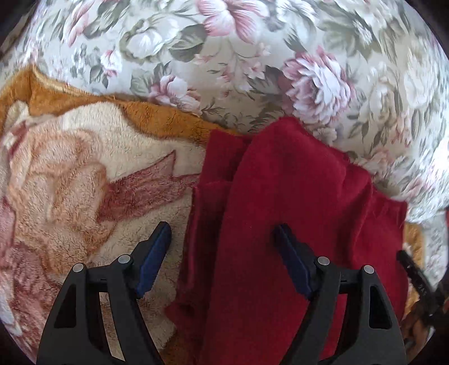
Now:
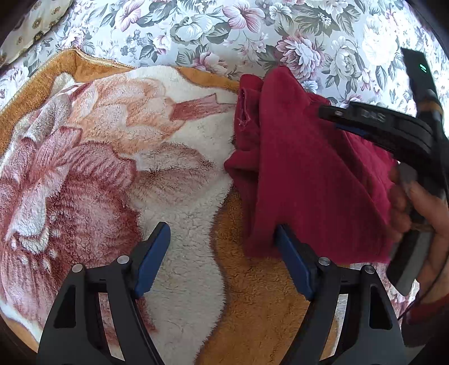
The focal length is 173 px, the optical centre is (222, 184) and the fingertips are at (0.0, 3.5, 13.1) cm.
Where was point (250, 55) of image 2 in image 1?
[237, 83]
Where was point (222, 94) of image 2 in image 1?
[185, 152]
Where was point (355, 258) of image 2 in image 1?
out of view
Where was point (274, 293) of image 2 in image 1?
out of view
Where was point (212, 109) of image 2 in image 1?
[159, 196]
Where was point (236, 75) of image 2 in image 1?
[215, 113]
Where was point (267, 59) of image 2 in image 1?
[264, 91]
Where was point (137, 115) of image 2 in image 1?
[61, 206]
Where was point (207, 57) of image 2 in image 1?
[170, 84]
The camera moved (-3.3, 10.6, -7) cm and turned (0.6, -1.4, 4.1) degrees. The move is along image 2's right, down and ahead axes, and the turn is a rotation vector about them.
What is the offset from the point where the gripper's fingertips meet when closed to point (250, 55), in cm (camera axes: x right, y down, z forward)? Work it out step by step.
Match in image 1: (237, 83)
Lens distortion: too large to triangulate
Estimated depth ≈ 21.4 cm
Right of the camera ≈ 4.4 cm
Down from the camera ≈ -20.1 cm
From the fingertips = (right, down, depth) - fingertips = (4.4, -20.1, 21.4) - (0.0, 3.5, 13.1) = (4.4, -23.6, 8.3) cm
Between the fingers? no
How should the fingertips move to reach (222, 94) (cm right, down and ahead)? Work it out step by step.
Match in image 1: (185, 152)
Lens distortion: too large to triangulate
Estimated depth ≈ 22.7 cm
Right of the camera ≈ 0.0 cm
Down from the camera ≈ -13.0 cm
From the fingertips = (right, down, depth) - fingertips = (0.0, -13.0, 22.7) - (0.0, 3.5, 13.1) = (0.0, -16.5, 9.6) cm
Between the fingers? no
